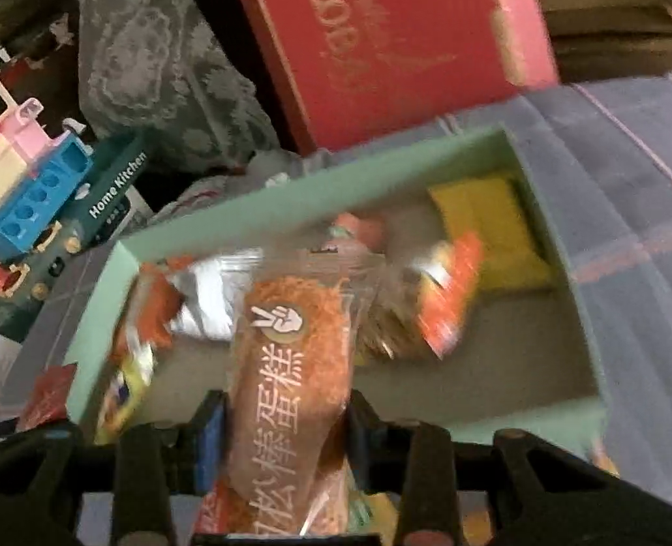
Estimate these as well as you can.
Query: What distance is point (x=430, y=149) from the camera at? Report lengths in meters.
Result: I'd say 0.373 meters.
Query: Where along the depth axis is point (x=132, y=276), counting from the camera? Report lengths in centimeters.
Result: It's 46.5 centimeters away.
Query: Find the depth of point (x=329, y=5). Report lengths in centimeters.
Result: Somewhere near 50.8 centimeters.
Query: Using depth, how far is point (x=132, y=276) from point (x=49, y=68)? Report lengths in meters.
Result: Estimated: 0.929 meters.
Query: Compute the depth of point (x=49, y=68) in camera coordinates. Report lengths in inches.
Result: That's 39.8 inches.
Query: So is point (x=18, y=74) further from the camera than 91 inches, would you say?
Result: no
